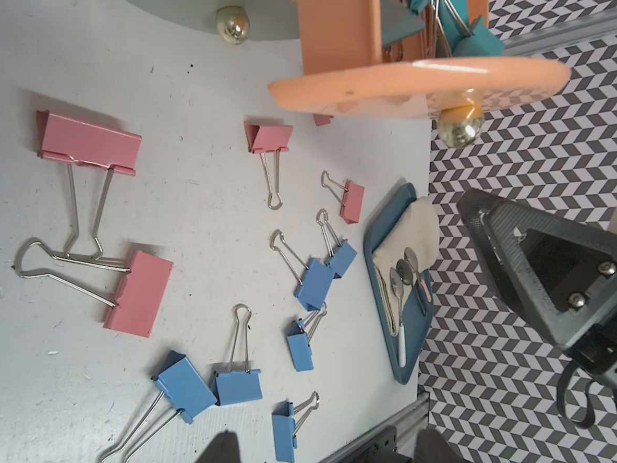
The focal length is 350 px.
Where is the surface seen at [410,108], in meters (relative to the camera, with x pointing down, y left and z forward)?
(-0.047, -0.042, 0.145)

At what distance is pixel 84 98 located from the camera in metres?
0.226

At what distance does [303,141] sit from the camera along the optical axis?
42.4 cm

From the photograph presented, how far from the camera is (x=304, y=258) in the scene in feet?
1.392

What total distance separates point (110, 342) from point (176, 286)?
5.9 cm

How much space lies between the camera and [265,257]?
1.205 ft

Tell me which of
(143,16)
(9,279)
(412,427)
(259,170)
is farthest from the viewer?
(412,427)

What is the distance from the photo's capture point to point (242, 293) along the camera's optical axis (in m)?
0.341

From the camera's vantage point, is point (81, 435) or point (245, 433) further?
point (245, 433)

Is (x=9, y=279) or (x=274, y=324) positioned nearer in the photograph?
(x=9, y=279)

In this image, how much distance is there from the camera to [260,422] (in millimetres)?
359

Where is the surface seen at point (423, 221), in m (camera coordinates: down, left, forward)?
(-0.019, -0.230, 0.700)

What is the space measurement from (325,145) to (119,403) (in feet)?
1.146

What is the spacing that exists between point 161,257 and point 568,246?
10.68 inches

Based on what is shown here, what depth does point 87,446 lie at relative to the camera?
0.225 m

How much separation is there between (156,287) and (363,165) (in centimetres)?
38.7

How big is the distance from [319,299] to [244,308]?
121mm

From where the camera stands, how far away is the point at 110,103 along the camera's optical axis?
9.42 inches

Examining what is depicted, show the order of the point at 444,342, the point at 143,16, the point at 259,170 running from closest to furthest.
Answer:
the point at 143,16, the point at 259,170, the point at 444,342

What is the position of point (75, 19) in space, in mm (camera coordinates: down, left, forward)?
(-125, 147, 222)

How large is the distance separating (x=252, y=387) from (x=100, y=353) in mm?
144

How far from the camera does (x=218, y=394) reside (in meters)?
0.302

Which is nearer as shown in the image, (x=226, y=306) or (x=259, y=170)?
(x=226, y=306)
